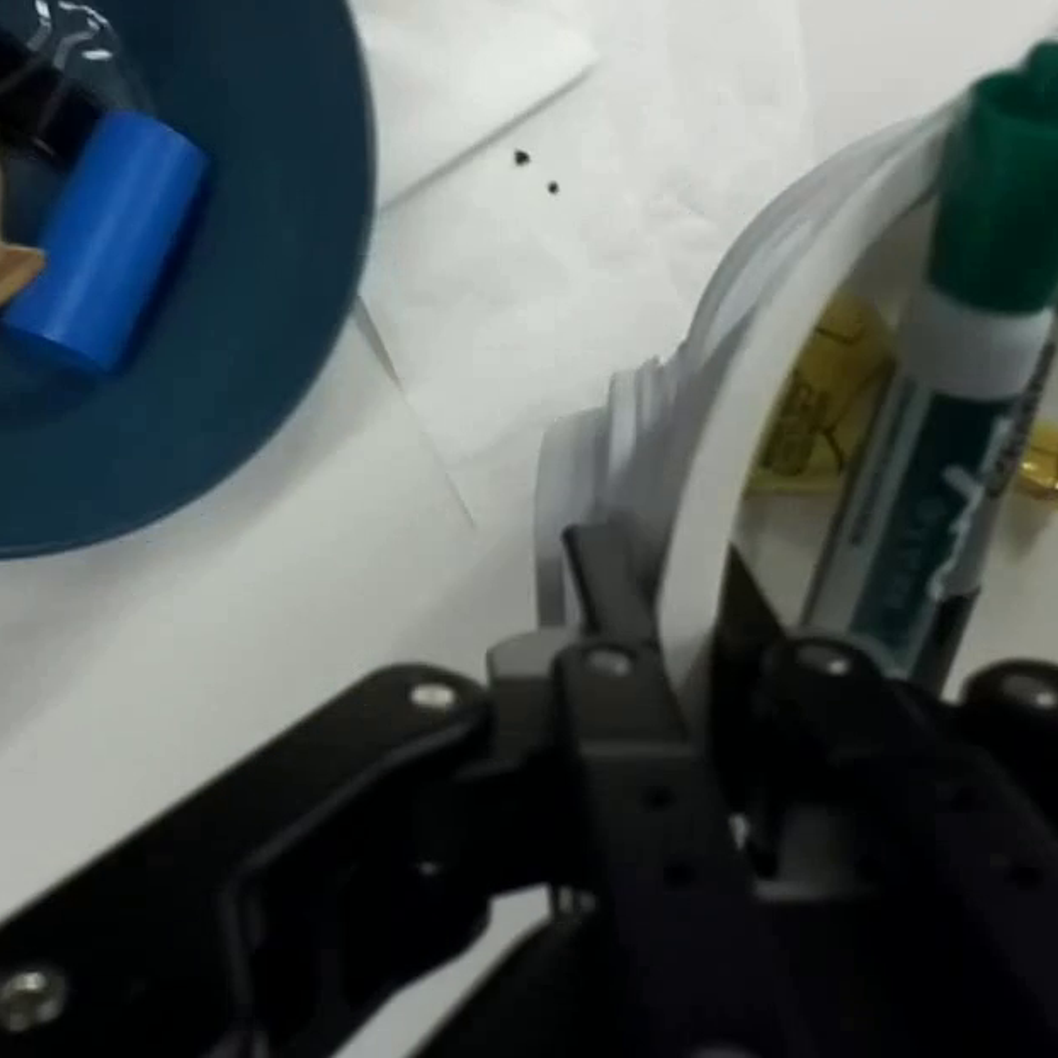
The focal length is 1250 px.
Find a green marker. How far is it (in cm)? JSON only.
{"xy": [1041, 142], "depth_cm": 13.4}
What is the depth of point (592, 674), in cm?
12.5
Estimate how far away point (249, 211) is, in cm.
29.9
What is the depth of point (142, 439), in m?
0.282
